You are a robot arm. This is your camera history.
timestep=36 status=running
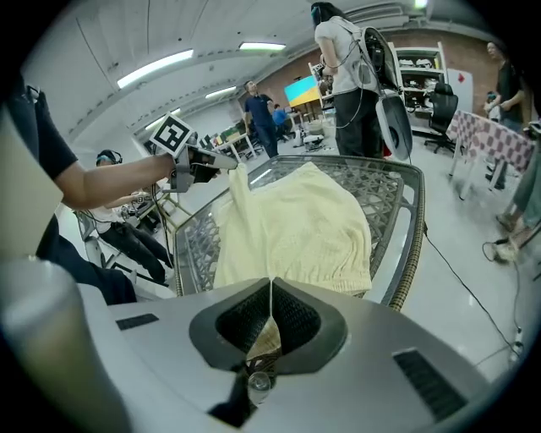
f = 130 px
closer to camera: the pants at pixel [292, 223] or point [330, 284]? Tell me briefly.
It looks like point [330, 284] is nearer.

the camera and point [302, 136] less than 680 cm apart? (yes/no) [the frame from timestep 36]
Yes.

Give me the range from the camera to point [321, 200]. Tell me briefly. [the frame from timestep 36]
Point [321, 200] sits about 24.8 cm away.

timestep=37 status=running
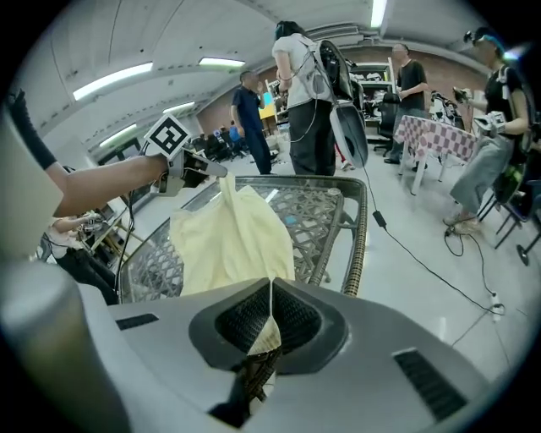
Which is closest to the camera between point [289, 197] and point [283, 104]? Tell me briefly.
Looks like point [289, 197].

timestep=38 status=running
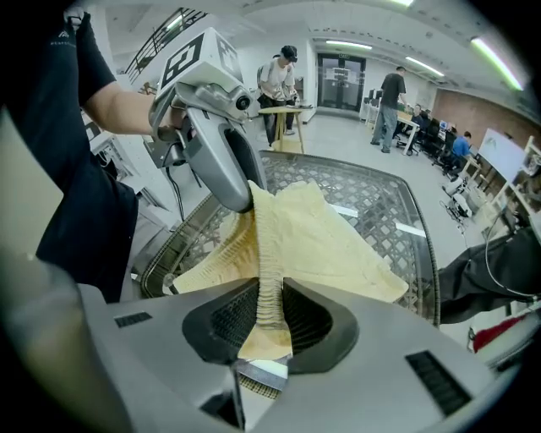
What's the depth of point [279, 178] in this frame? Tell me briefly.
About 40.5 cm from the camera.

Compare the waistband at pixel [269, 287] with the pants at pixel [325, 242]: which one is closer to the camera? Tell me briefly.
It's the waistband.

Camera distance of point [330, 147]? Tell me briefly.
Its depth is about 209.0 cm.

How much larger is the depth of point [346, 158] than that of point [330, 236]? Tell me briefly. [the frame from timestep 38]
Looks like 159.3 cm.

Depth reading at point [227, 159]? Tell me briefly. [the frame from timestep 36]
Maybe 27.0 cm.

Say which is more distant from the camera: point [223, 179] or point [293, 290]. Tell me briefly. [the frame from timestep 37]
point [223, 179]

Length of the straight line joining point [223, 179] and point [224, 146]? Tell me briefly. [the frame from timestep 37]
About 489.7 cm apart.

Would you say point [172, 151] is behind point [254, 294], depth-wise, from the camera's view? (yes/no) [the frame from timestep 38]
Yes.

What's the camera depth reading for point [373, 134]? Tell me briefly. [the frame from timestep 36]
Around 64.7 cm.

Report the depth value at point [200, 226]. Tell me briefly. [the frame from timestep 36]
Depth: 42.2 cm.

